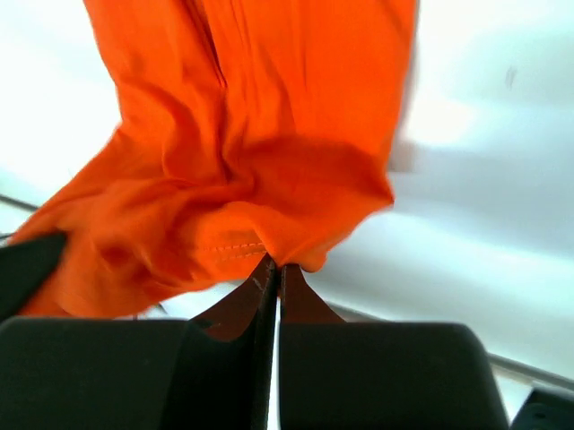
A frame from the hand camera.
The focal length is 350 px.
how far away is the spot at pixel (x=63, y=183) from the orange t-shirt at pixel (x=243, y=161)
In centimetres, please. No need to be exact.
33 centimetres
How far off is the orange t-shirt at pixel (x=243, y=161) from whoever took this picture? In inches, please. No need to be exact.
8 inches
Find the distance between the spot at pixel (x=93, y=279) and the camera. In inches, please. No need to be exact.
6 inches
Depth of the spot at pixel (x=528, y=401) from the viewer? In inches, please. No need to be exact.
10 inches
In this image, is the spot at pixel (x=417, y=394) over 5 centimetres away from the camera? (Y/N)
N
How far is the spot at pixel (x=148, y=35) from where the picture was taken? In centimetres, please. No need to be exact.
20 centimetres
